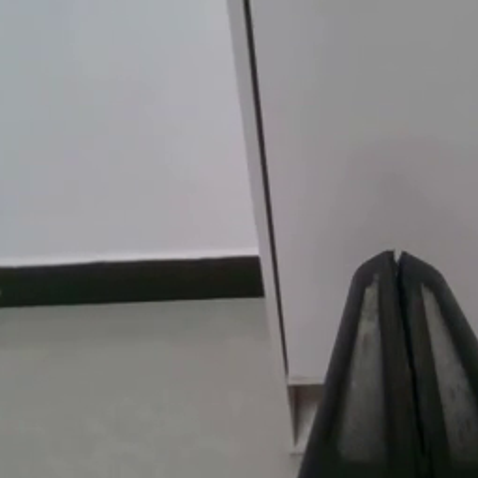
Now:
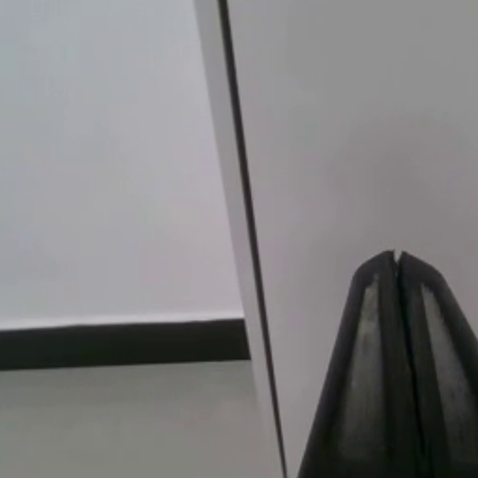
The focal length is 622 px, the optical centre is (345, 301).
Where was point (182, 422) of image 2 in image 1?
[195, 347]
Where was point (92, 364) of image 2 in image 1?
[112, 299]
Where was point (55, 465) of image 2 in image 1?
[82, 383]
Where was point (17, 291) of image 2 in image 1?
[47, 229]
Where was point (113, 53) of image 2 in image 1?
[139, 5]
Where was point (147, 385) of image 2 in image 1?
[162, 317]
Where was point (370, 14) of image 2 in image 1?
out of view
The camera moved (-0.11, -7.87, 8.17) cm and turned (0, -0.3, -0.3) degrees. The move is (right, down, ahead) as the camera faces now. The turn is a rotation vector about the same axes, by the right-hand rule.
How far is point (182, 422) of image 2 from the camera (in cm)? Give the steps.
Same point in image 1: (195, 347)
Lens distortion: small
With the camera's turn undone = (195, 347) rotated by (0, 0.3, 0.3) degrees = (198, 346)
Parallax in y = 346 - 422 = -76 px
Pixels from centre = 346 - 301 = 45 px
Depth = (focal length × move down - pixels from centre × move ahead) / parallax = (622 × (-7.87) - 45 × 8.17) / (-76) = (-4895.14 - 367.65) / (-76) = -5262.79 / (-76) = 69.2 cm
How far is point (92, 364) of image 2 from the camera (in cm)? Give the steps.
Same point in image 1: (112, 299)
Lens distortion: small
With the camera's turn undone = (112, 299) rotated by (0, 0.3, 0.3) degrees = (116, 298)
Parallax in y = 298 - 364 = -66 px
Pixels from centre = 298 - 301 = -3 px
Depth = (focal length × move down - pixels from centre × move ahead) / parallax = (622 × (-7.87) - (-3) × 8.17) / (-66) = (-4895.14 - (-24.51)) / (-66) = -4870.63 / (-66) = 73.8 cm
